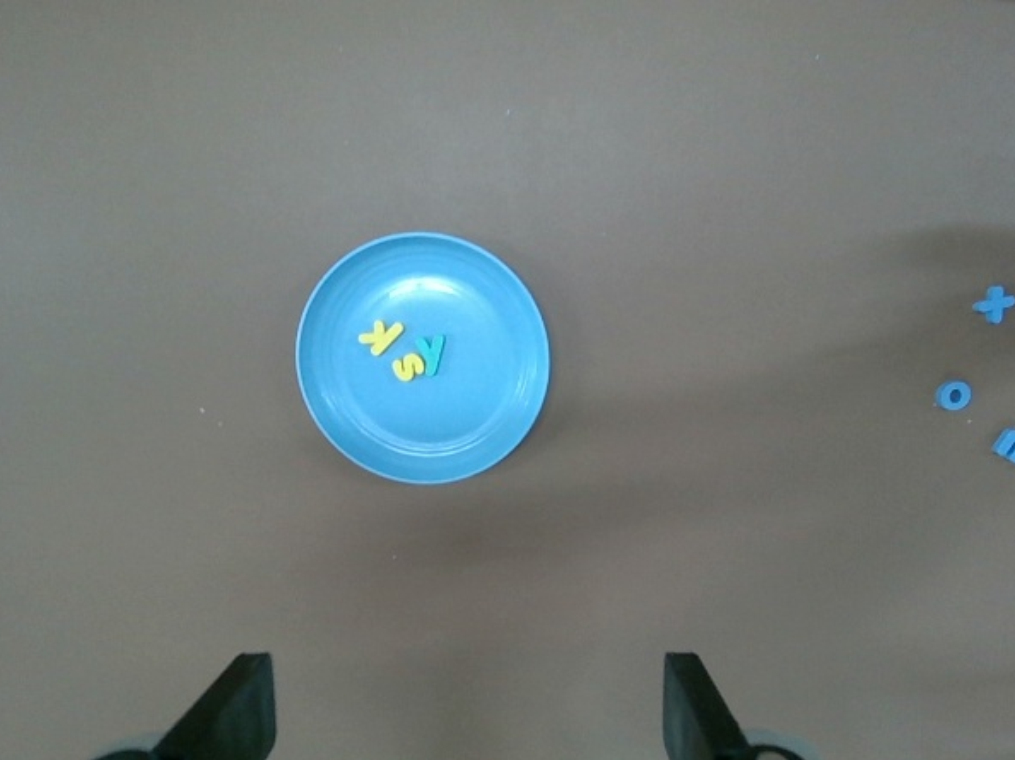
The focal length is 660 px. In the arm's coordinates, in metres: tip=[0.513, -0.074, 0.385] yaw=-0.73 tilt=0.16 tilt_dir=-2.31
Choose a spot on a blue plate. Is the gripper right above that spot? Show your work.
Blue plate: at (457, 427)
Where the gripper would land: (500, 377)
Offset right in the image ≈ -0.037 m
Offset up in the image ≈ -0.041 m
Image right, in the arm's axes = (cos(yaw), sin(yaw)) = (cos(-0.73), sin(-0.73)) = (0.745, -0.667)
Image up, in the arm's axes = (-sin(yaw), cos(yaw)) = (0.667, 0.745)
Move = offset right × image right + offset up × image up = -0.037 × (0.745, -0.667) + (-0.041) × (0.667, 0.745) = (-0.055, -0.006) m
Goal = tip + move = (0.513, -0.074) + (-0.055, -0.006) = (0.458, -0.080) m
Length of the move = √((-0.055)² + (-0.006)²) = 0.055 m
Lined up (within 0.02 m)? 0.055 ≥ 0.02, so no
